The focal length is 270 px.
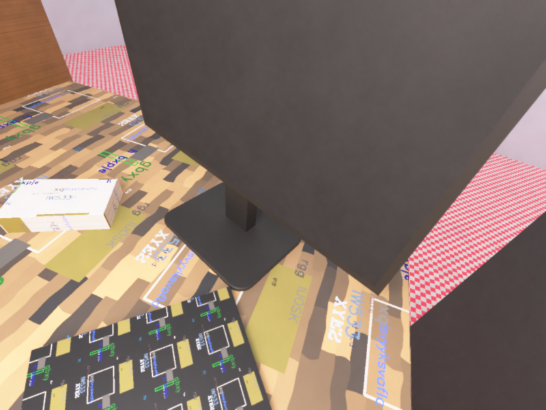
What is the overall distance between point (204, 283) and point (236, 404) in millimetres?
168

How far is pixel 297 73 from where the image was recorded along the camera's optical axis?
0.248 m

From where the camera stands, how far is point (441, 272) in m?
1.374

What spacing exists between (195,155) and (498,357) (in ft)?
2.681

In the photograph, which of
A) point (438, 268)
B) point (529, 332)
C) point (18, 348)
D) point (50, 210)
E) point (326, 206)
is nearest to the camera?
point (326, 206)

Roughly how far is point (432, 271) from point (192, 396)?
1.413 metres

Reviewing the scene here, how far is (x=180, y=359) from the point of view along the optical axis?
330 mm

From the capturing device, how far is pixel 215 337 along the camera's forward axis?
35.3 centimetres

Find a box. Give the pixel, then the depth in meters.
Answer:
[61,205], 0.447 meters

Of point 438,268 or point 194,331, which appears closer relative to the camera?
point 194,331

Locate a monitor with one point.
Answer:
[329, 118]

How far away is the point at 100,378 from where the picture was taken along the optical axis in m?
0.308

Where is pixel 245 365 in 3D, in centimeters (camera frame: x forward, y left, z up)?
(33.3, 3.5, -20.0)

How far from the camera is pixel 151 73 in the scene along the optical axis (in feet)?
1.386

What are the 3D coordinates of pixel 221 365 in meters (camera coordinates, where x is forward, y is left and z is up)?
(0.330, 0.064, -0.199)

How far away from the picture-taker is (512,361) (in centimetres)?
58.7

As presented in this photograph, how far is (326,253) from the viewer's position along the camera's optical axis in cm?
34.5

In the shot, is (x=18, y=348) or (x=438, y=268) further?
(x=438, y=268)

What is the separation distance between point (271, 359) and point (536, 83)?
369mm
